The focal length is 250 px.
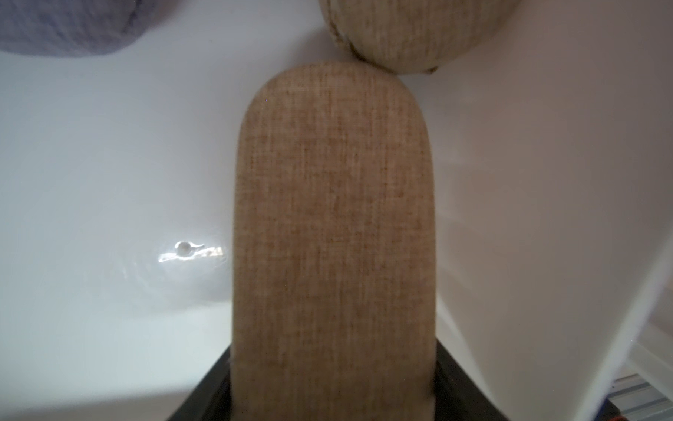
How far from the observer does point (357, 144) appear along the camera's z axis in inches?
2.59

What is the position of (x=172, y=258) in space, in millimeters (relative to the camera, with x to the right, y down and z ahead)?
(-68, 18, 102)

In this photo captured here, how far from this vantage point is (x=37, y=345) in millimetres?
101

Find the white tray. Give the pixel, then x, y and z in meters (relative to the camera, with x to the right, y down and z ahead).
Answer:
(88,175), at (-0.088, -0.012, 0.085)

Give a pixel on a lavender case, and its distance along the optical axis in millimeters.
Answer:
[50,21], 53 millimeters

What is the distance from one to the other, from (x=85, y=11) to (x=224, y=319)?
0.363ft

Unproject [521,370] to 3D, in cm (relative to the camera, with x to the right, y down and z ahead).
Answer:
(6.2, 5.0, 8.5)

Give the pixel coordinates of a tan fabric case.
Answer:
[333, 229]

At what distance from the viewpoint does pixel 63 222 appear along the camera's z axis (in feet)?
0.290

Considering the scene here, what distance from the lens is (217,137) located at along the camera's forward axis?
0.090 metres

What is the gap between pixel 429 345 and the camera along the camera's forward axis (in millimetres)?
68

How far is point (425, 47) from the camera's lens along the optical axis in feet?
0.217

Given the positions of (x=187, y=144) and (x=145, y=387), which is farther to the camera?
(x=145, y=387)

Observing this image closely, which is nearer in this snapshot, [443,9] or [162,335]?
[443,9]

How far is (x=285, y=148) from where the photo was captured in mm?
64

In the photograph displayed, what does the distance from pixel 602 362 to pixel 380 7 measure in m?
0.101

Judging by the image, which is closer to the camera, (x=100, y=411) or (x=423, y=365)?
(x=423, y=365)

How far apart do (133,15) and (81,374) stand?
141 mm

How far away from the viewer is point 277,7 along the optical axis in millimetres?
81

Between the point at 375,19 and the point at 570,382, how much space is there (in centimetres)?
10.6
